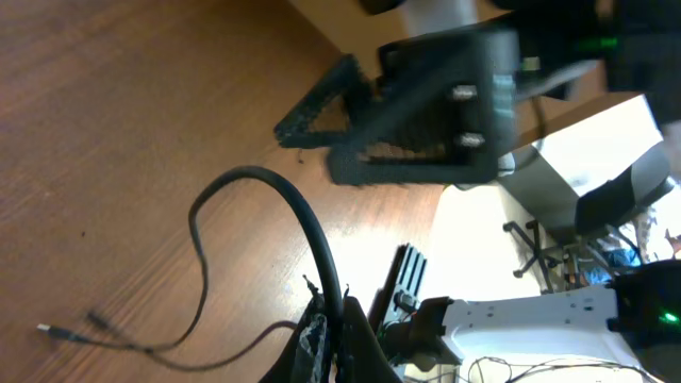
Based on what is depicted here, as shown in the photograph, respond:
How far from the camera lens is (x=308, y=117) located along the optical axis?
0.768ft

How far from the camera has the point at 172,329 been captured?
1.407 feet

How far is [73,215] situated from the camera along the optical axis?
418 mm

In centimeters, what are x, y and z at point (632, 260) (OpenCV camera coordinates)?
(177.9, 41.5, 208.6)

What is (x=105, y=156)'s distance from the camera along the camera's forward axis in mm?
463

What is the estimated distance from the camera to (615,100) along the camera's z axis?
0.693 meters

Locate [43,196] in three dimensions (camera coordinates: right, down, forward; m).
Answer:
(-0.356, 0.005, 0.408)

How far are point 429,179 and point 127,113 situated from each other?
0.509 meters

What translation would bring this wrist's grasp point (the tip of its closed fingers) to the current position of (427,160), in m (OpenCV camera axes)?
(0.040, -0.048, 0.060)

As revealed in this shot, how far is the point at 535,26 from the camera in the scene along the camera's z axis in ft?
0.660

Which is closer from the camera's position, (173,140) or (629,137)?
(173,140)

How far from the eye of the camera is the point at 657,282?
1.032ft

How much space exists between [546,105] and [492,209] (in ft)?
6.632

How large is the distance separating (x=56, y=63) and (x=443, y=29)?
54.3 centimetres

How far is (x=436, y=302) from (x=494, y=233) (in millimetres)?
2233

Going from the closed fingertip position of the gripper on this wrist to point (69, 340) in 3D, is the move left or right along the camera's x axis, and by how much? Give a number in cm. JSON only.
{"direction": "left", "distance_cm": 29.4}

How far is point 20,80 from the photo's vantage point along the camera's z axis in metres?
0.443

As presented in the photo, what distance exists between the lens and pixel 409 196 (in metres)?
0.794

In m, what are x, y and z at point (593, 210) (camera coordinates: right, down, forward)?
(1.660, 0.118, 2.253)

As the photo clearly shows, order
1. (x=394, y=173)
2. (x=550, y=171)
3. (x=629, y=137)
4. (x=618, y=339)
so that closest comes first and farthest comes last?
(x=394, y=173), (x=618, y=339), (x=629, y=137), (x=550, y=171)

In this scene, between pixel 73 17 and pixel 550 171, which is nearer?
pixel 73 17

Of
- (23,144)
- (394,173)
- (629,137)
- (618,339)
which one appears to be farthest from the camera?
(629,137)

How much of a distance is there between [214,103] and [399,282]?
1.514 ft

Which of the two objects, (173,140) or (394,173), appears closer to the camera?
(394,173)

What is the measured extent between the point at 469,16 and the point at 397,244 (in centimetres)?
56.5

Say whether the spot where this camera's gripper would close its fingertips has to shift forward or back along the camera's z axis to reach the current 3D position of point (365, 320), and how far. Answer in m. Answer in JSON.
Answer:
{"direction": "back", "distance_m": 0.017}

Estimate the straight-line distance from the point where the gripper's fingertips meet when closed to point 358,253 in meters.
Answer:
0.555
